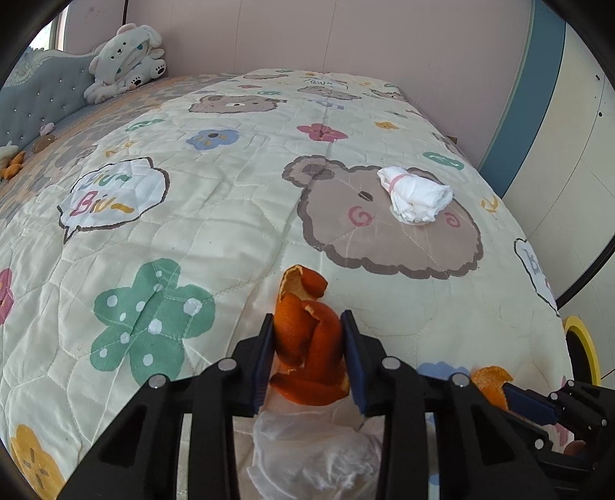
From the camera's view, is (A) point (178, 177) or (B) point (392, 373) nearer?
(B) point (392, 373)

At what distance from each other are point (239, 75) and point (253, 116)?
1.089 meters

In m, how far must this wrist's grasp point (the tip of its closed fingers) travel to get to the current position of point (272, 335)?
0.031

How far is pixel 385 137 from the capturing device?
1.296 ft

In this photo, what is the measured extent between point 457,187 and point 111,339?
440 millimetres

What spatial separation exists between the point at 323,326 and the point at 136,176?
27.0cm

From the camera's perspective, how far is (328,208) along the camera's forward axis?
0.675ft

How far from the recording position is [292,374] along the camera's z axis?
10.0 centimetres

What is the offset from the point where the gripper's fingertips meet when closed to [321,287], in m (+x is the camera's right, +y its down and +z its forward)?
(0.008, -0.020, 0.002)

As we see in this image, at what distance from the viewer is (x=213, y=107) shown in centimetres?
42.0

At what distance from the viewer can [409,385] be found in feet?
0.208

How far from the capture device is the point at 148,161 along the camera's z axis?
236mm

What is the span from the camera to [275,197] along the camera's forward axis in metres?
0.209

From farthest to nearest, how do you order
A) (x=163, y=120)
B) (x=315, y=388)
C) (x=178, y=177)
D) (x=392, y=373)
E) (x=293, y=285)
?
(x=163, y=120) → (x=178, y=177) → (x=293, y=285) → (x=315, y=388) → (x=392, y=373)

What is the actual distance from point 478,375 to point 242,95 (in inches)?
28.98

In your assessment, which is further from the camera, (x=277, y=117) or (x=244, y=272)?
(x=277, y=117)

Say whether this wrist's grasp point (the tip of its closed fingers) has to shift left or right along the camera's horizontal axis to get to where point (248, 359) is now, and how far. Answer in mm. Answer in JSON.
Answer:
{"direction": "left", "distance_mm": 22}

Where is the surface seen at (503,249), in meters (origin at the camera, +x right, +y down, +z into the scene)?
(0.244, -0.015, 0.220)

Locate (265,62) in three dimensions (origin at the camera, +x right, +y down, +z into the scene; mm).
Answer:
(-269, -1278, 1102)

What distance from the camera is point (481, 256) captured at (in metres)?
0.200

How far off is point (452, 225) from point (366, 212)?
0.107m

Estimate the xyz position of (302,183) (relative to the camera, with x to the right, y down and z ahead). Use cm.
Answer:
(-0.5, -7.8, 22.8)

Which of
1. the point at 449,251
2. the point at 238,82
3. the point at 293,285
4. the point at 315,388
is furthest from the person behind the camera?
the point at 238,82

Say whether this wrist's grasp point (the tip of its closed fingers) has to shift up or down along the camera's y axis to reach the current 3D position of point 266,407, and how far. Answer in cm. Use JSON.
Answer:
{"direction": "down", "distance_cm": 3.9}

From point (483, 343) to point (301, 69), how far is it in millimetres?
1609

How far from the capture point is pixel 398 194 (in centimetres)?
21.2

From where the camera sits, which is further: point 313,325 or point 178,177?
point 178,177
